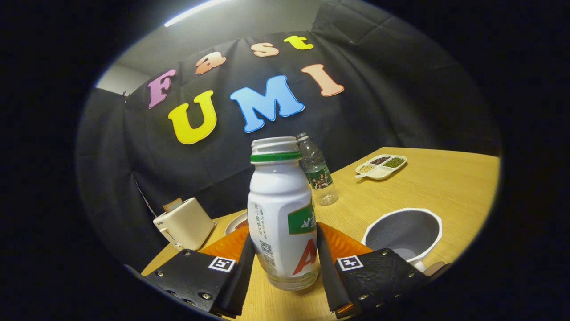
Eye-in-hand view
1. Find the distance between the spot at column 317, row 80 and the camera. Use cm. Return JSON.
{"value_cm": 72.3}
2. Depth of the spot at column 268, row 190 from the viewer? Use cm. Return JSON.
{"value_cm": 9.3}
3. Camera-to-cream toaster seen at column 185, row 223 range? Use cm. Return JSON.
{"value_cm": 31.6}
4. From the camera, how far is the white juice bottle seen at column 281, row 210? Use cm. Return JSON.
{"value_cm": 9.0}
